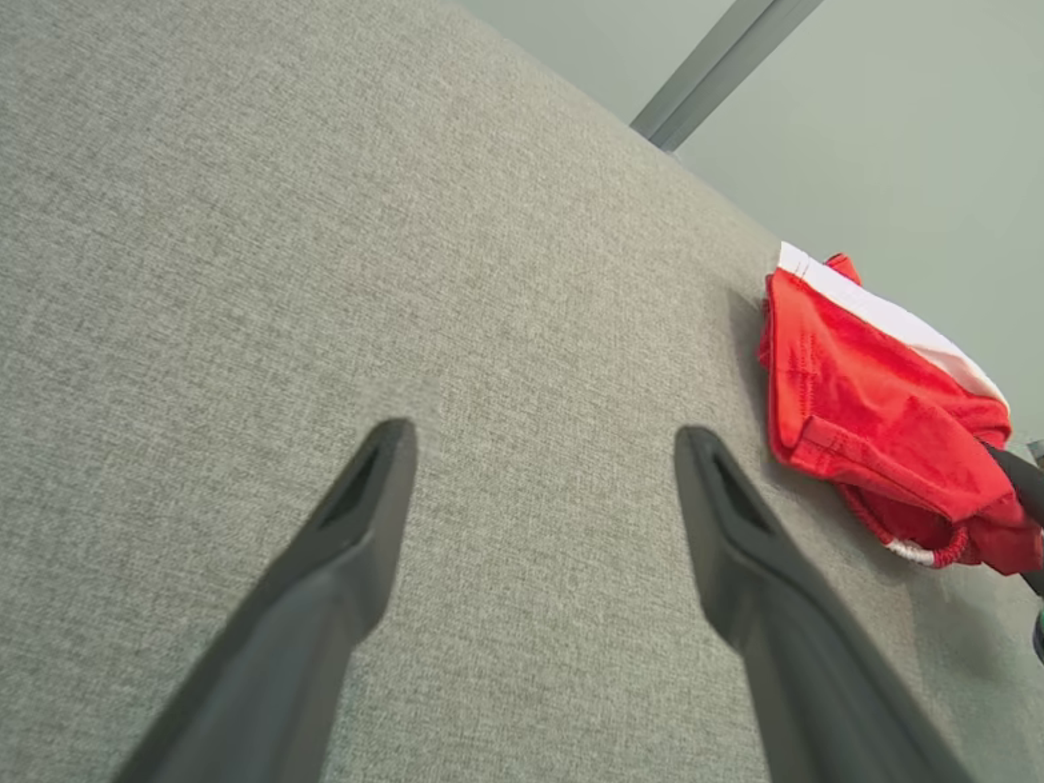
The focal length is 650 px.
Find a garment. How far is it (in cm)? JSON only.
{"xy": [872, 418], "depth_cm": 30.7}
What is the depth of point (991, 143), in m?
0.691
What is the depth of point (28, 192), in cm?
16.9
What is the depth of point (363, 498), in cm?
8.9
